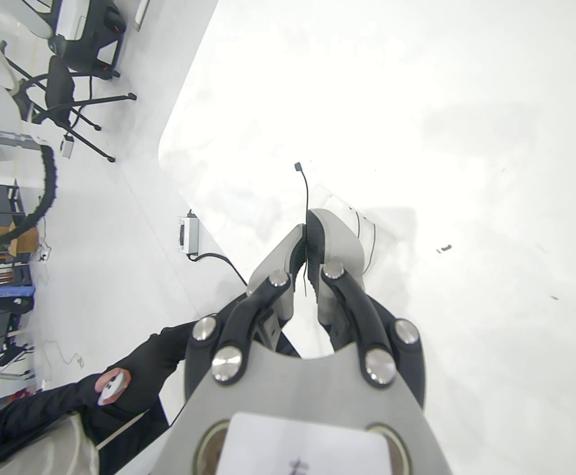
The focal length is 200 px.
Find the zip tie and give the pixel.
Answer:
(307, 193)

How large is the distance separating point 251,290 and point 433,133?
0.208m

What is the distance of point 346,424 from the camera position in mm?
49

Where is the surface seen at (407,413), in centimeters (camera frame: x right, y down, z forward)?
(2.6, 4.8, 5.1)

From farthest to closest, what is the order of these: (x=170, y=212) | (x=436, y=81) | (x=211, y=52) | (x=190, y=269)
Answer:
1. (x=170, y=212)
2. (x=190, y=269)
3. (x=211, y=52)
4. (x=436, y=81)

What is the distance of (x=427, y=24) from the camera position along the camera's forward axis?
0.190m

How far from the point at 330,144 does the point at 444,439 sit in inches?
12.21

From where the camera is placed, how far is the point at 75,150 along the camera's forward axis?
2.448 metres

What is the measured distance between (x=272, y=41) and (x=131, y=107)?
2.337 m

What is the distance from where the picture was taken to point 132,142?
71.72 inches

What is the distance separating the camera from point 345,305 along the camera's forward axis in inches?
2.98

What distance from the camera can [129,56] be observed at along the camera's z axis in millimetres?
1852

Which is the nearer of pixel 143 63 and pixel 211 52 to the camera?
pixel 211 52

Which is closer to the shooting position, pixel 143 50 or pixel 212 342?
pixel 212 342

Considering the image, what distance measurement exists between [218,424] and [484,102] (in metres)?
0.260

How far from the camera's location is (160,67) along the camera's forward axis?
5.300 feet

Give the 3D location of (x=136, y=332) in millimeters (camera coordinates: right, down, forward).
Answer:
(-1437, 934, 1706)

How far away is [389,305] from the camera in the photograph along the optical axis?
0.205m
